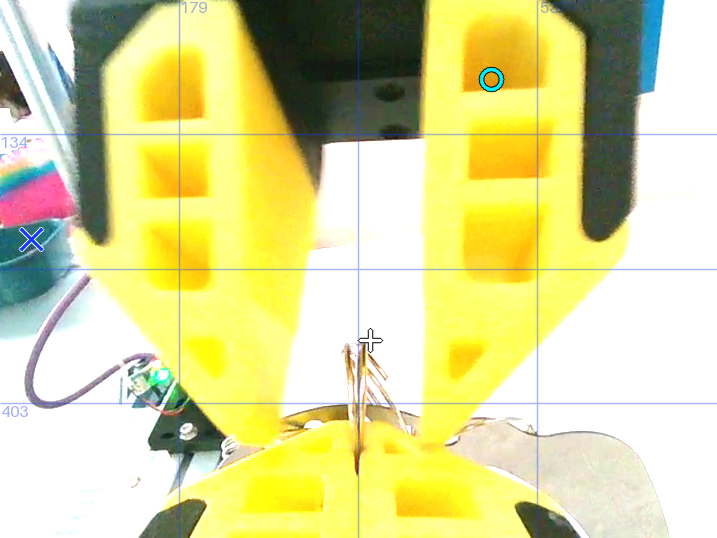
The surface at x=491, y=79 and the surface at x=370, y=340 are 40.9 cm apart.
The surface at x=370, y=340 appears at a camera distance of 46.7 cm.
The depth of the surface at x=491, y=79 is 6.9 cm.
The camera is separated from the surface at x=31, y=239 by 73.2 cm.
